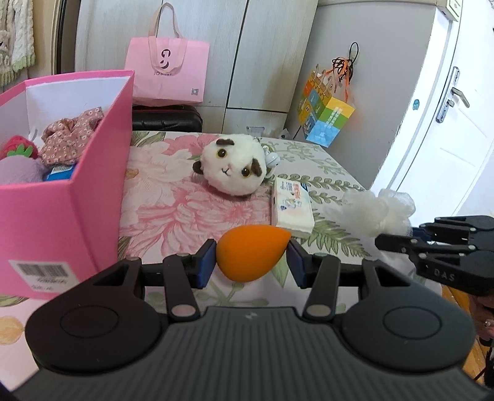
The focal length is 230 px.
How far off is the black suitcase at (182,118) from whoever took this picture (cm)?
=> About 78.8 cm.
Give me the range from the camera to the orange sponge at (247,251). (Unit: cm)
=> About 13.7 cm.
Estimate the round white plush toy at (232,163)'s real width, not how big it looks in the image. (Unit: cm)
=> About 7.1 cm.
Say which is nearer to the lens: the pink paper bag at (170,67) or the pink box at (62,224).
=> The pink box.
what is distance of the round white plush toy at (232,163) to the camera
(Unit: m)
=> About 0.231 m.
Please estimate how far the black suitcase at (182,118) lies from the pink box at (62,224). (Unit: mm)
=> About 776 mm.
